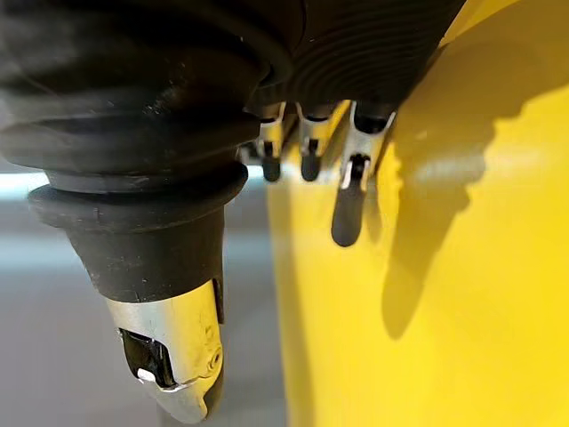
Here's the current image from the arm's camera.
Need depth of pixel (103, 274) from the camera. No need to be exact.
~6 cm
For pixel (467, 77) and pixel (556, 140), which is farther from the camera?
pixel (467, 77)
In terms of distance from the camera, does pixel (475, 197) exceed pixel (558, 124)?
yes
